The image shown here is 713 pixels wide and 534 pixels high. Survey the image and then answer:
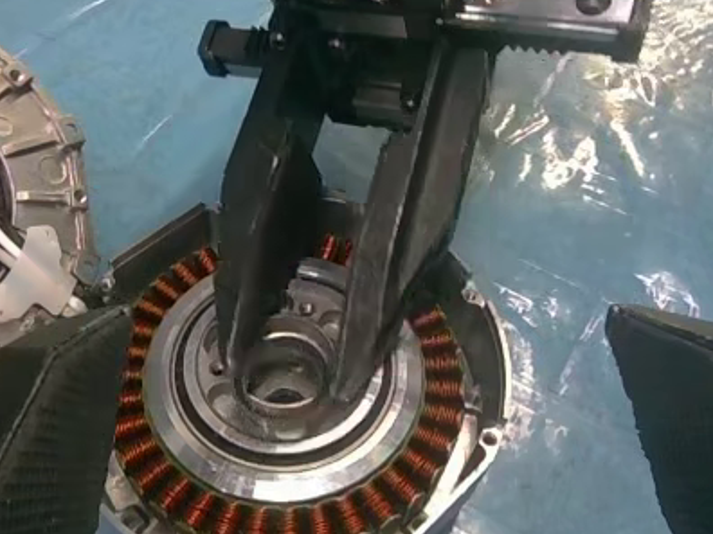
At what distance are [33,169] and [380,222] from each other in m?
0.076

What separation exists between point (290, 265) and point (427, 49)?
0.054 meters

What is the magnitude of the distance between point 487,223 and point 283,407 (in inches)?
3.79

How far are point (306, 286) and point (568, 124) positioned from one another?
0.123 m

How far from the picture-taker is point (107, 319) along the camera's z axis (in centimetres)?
9.4

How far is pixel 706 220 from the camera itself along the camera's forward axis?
21.4 centimetres

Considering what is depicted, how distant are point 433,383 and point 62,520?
0.281 ft

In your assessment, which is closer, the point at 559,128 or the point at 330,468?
the point at 330,468

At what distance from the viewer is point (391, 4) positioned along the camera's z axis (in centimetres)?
13.6

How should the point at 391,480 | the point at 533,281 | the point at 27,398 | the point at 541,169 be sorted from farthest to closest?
the point at 541,169 → the point at 533,281 → the point at 391,480 → the point at 27,398

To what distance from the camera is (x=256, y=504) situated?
0.432 feet

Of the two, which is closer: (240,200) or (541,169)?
(240,200)

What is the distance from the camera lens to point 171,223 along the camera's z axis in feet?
0.528

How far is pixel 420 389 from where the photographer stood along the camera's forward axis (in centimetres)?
14.4

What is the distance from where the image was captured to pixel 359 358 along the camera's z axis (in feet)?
0.448

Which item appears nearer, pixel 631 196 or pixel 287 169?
pixel 287 169

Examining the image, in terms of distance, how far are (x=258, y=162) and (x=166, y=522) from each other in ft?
0.246

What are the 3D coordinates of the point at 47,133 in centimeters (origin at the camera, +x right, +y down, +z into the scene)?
(-6.8, -3.0, 15.0)

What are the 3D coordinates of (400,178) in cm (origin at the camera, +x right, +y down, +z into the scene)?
(0.8, -1.7, 13.7)

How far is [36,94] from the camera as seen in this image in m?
0.151

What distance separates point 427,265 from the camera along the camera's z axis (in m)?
0.140

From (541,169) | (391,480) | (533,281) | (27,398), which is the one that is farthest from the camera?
(541,169)

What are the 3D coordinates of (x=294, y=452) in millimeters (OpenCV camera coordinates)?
(-12, 36, 136)
